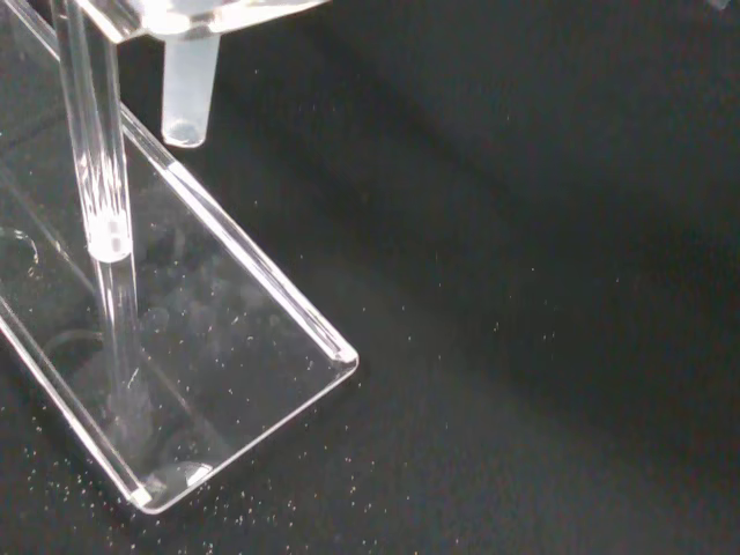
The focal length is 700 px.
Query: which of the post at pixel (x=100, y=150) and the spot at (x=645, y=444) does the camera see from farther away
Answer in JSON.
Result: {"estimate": "spot at (x=645, y=444)"}
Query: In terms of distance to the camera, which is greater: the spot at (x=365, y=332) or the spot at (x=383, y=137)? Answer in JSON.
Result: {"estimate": "spot at (x=383, y=137)"}
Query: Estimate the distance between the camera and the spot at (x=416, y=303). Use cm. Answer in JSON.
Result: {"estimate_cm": 30.8}
